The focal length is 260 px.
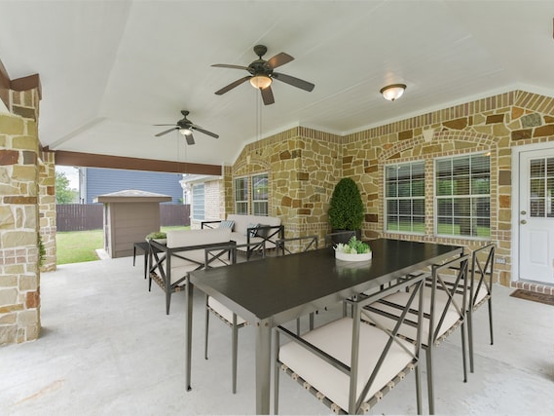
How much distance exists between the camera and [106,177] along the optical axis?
525 inches

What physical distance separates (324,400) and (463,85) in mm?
4468

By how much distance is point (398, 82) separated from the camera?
147 inches

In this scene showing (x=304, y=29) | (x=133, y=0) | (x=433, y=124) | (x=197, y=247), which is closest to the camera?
(x=133, y=0)

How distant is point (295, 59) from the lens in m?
3.14

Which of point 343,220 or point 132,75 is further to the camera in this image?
point 343,220

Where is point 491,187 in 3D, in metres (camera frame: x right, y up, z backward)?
(3.26, 0.31, -4.05)

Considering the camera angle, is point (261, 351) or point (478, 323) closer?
point (261, 351)

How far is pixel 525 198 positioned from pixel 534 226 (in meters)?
0.41

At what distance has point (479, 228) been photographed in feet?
14.0

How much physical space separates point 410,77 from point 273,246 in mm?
4099

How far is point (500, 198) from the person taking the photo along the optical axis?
3.96 m

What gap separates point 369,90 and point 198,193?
8348mm

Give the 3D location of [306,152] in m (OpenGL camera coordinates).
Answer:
(0.60, 1.15, -5.48)

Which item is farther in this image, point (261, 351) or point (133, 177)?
point (133, 177)

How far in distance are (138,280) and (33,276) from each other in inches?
82.6

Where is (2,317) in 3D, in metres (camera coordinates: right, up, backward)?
(-2.54, -1.01, -2.41)

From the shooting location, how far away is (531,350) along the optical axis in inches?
91.2

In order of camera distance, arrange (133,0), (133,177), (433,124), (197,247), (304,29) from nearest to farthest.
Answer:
1. (133,0)
2. (304,29)
3. (197,247)
4. (433,124)
5. (133,177)

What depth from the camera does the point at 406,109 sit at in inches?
186

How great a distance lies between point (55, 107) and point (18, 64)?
1.61 m

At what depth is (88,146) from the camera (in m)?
6.07

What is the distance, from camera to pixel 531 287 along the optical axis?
3.73m
